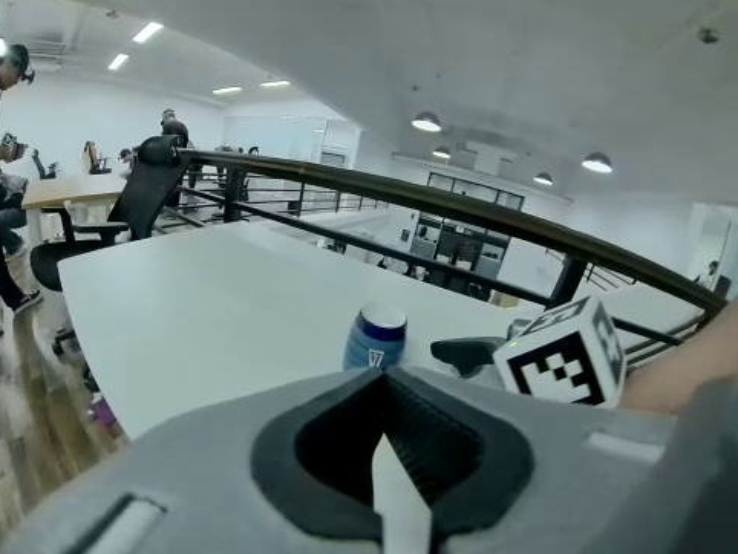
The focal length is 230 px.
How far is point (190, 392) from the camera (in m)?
0.19
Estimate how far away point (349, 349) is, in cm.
27.0
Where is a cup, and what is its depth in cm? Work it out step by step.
Position in the image: (377, 335)
Endpoints: (348, 336), (404, 342)
Size in the image = √((404 − 348)² + (342 − 336)²) = 56 px
True size ≈ 6.6 cm
Depth = focal length × true size / size in the image = 230 × 6.6 / 56 = 27.1 cm
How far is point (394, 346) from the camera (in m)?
0.26
